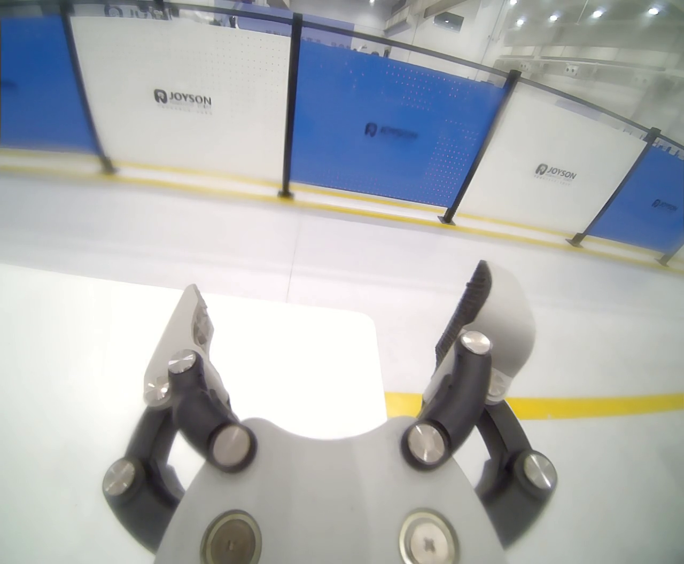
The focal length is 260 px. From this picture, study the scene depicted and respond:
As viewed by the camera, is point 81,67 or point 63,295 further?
point 81,67

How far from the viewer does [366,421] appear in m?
0.353

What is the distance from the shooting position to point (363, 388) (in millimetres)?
388

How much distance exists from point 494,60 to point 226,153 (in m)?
2.084

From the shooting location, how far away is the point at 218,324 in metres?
0.427

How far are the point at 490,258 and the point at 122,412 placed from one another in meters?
2.168

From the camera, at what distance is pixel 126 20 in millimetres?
1399

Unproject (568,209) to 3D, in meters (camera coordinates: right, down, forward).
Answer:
(2.171, -0.605, 2.286)

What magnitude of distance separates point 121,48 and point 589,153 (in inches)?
138.78

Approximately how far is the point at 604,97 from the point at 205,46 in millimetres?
2870

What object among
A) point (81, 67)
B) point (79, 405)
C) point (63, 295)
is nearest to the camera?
point (79, 405)

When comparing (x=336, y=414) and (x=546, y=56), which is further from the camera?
(x=546, y=56)

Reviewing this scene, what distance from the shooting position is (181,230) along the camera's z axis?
1.590 meters

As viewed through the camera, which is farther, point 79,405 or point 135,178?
point 135,178

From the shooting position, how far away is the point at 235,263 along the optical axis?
1.453 meters

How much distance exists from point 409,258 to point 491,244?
865 millimetres

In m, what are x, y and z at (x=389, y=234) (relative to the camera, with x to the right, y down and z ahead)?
(0.391, -0.290, 1.905)

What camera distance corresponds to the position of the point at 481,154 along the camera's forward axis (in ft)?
6.423

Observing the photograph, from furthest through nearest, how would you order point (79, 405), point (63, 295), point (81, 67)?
point (81, 67), point (63, 295), point (79, 405)

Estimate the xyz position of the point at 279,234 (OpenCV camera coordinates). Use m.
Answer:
(-0.380, -0.255, 1.703)

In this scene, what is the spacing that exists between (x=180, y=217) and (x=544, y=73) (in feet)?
9.019

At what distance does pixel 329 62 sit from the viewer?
5.215 ft

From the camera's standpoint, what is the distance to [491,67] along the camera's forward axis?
5.364 feet
